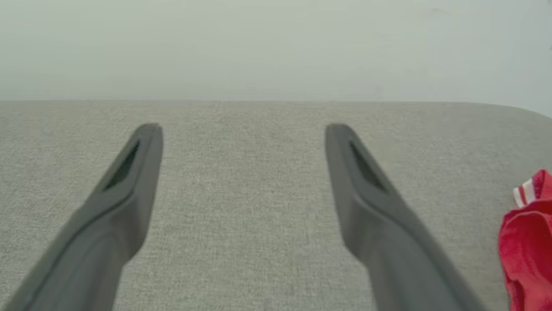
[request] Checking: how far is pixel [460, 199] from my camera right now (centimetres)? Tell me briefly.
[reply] Close to 36.2 cm.
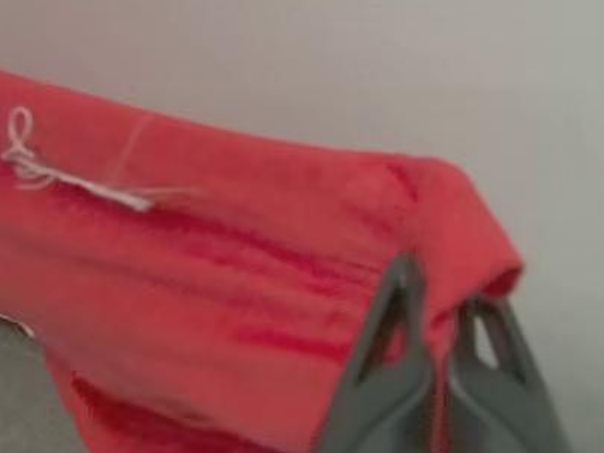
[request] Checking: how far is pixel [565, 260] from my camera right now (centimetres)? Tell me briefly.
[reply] Close to 28.5 cm.
